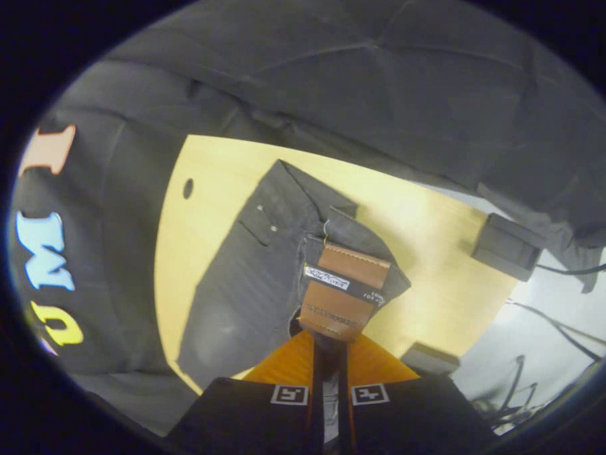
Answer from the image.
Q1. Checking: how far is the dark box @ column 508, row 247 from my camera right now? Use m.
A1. 0.107 meters

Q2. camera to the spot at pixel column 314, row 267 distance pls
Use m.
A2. 0.115 meters

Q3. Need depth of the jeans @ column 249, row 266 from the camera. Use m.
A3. 0.261 meters

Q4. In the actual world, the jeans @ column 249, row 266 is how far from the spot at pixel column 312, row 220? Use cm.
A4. 11.8 centimeters

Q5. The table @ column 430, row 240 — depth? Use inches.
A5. 5.8 inches

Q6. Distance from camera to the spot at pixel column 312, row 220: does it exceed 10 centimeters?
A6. Yes

